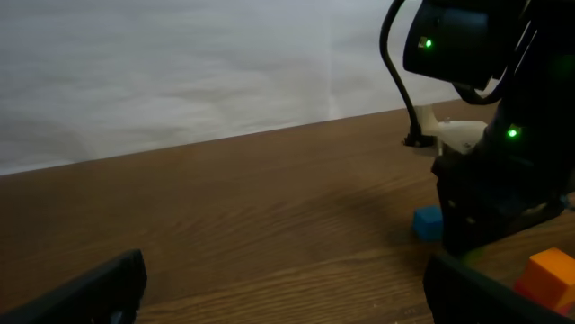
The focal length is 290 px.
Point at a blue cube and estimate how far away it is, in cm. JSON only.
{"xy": [428, 223], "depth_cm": 32.5}
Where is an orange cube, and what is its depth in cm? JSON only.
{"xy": [549, 275], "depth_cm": 22.2}
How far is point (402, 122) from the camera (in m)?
0.630
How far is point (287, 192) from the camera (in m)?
0.442
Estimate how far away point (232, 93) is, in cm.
60.3
